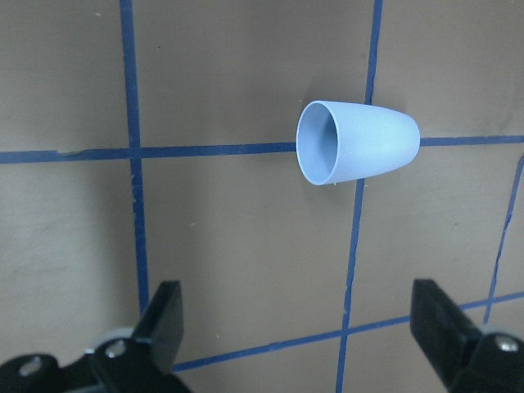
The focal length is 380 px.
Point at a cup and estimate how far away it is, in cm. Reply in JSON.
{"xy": [348, 141], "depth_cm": 33.4}
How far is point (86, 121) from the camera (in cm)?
33.5
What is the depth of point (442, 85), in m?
0.43
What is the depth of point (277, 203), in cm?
41.2
